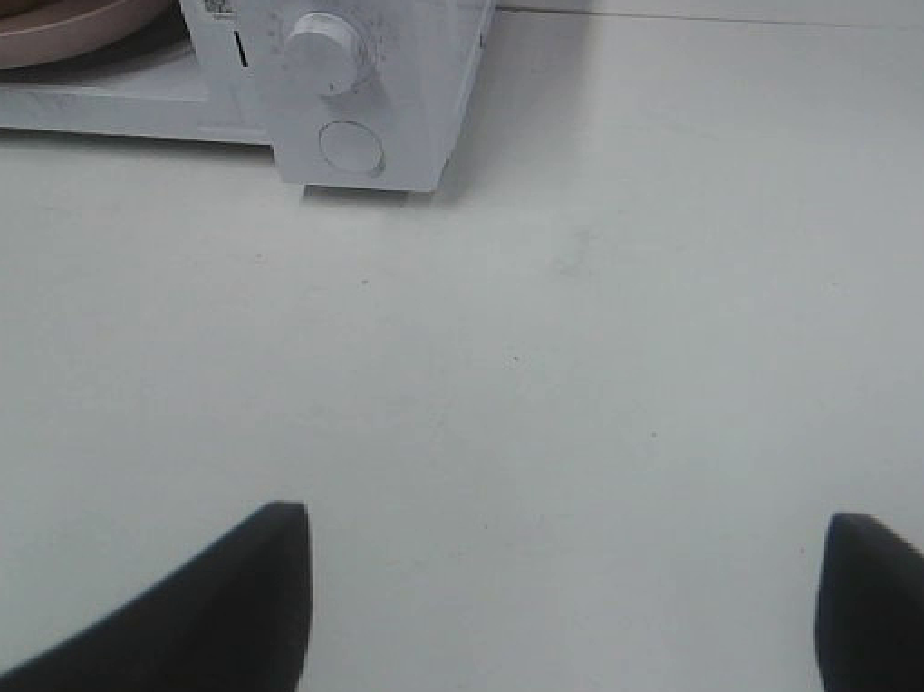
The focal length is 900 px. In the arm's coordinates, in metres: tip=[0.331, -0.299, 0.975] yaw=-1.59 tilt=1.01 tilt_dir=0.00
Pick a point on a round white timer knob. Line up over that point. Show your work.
Round white timer knob: at (327, 53)
Going straight down, the gripper lands: below the image
Gap right in the image: about -0.119 m
Gap up in the image: about 0.333 m
Image right, in the arm's axes = (cos(yaw), sin(yaw)) = (cos(-1.59), sin(-1.59)) = (-0.019, -1.000)
Image up, in the arm's axes = (-sin(yaw), cos(yaw)) = (1.000, -0.019)
Move = gap right * image right + gap up * image up = -0.119 * (-0.019, -1.000) + 0.333 * (1.000, -0.019) = (0.335, 0.113) m
New position = tip + move = (0.331, -0.299) + (0.335, 0.113) = (0.666, -0.186) m
Length of the move = sqrt(0.335^2 + 0.113^2) = 0.354 m
Lined up before moving (within 0.02 m)? 0.354 >= 0.02, so no
